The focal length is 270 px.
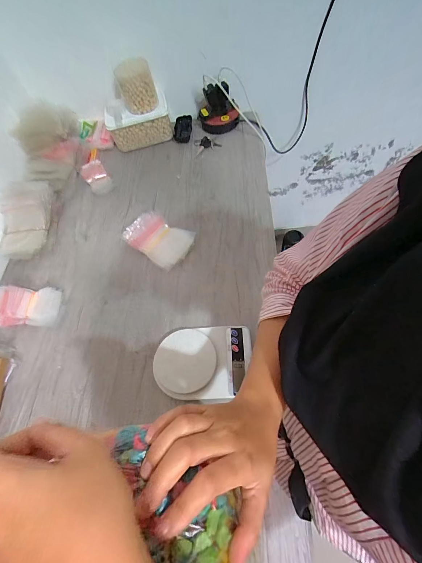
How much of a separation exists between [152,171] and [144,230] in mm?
298

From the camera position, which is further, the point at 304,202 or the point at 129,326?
the point at 304,202

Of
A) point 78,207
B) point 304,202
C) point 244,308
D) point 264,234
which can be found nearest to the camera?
point 244,308

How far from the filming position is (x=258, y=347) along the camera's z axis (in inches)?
12.24

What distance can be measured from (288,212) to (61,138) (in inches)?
39.36

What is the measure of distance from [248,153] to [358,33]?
15.97 inches

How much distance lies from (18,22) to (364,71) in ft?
3.145

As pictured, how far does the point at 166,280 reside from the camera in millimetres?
613

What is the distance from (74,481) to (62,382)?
482 mm

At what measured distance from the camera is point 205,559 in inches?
6.65

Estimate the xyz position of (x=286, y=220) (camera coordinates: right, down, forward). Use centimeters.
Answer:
(38.9, -31.3, 141.2)

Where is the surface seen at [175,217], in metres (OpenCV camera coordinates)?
(-0.090, -0.165, 0.701)

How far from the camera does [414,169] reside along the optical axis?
0.644 ft

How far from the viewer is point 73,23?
0.641 m

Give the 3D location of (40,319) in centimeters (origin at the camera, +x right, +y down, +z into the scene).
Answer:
(-37.2, 8.3, 59.6)

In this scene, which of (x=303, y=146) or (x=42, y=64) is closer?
(x=42, y=64)

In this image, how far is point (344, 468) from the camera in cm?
19.6

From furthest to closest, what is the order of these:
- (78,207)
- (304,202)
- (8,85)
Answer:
(304,202) → (8,85) → (78,207)

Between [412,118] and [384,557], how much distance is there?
49.95 inches

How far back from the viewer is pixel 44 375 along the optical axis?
1.848 ft

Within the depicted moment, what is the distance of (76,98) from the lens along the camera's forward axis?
0.936 meters

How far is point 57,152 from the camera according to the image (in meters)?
0.790

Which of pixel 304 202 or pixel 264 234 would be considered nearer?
pixel 264 234
